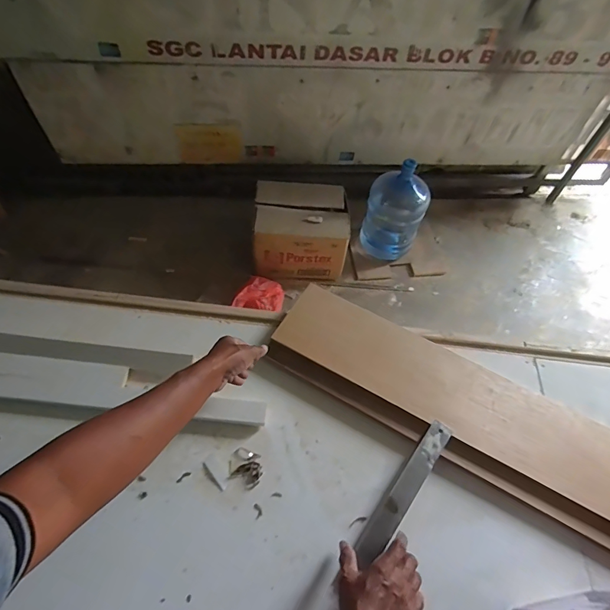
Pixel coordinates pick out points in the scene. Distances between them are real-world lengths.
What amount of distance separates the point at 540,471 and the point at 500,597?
0.216 meters

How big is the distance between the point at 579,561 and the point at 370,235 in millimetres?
1602

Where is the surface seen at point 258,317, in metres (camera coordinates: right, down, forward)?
(-0.103, 0.027, 0.857)

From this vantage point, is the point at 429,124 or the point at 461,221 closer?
the point at 429,124

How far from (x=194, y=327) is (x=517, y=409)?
2.179 ft

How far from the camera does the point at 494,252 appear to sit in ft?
7.113

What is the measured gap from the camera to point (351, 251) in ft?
6.889

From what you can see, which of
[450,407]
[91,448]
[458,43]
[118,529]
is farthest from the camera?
[458,43]

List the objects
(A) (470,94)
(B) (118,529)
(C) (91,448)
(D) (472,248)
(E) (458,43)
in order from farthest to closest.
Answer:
(D) (472,248), (A) (470,94), (E) (458,43), (B) (118,529), (C) (91,448)

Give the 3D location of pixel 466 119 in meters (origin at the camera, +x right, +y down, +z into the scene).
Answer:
(0.825, -0.949, 1.995)

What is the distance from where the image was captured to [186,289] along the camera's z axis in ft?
6.650

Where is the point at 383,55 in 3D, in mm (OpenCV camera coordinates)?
(346, -1104, 1728)

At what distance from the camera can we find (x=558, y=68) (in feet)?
6.064

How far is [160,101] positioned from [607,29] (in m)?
2.041

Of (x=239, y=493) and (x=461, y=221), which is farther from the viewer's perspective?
(x=461, y=221)

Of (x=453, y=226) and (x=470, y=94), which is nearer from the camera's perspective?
(x=470, y=94)

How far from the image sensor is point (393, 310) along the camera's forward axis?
6.179 ft

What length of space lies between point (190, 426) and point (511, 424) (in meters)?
0.596

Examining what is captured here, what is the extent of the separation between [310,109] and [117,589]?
193.5 centimetres

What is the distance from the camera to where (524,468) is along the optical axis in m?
0.688

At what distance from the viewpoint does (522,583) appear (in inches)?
23.84

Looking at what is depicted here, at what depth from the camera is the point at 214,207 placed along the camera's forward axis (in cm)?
212.7

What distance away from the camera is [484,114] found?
2.002 meters
